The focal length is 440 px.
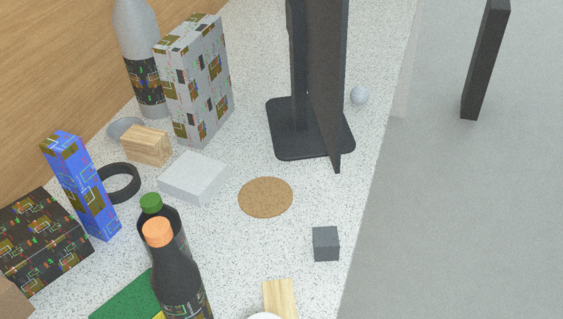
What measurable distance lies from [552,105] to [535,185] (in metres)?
0.590

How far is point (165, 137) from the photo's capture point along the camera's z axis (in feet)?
2.908

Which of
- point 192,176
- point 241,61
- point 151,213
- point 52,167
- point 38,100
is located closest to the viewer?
point 151,213

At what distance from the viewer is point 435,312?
4.430 feet

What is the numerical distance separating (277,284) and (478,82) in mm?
1594

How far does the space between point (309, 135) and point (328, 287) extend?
0.358 meters

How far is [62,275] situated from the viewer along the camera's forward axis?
0.716 meters

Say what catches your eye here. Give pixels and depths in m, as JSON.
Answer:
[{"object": "box", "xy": [81, 184], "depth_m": 0.670}, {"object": "bottle", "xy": [174, 274], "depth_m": 0.513}, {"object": "coaster", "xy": [265, 197], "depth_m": 0.815}]

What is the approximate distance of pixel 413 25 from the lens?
1768 mm

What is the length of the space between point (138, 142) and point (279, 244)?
1.156 ft

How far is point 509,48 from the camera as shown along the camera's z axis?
248.7 centimetres

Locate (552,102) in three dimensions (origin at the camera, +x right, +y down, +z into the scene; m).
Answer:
(1.291, -0.271, 2.098)

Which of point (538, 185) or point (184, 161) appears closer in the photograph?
point (184, 161)

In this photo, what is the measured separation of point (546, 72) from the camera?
7.511ft

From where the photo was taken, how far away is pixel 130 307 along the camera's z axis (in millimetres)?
624

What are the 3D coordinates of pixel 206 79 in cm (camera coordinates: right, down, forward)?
(-15.0, -16.0, 87.8)

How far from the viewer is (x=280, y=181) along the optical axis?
84.3 cm

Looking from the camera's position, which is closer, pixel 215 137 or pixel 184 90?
pixel 184 90
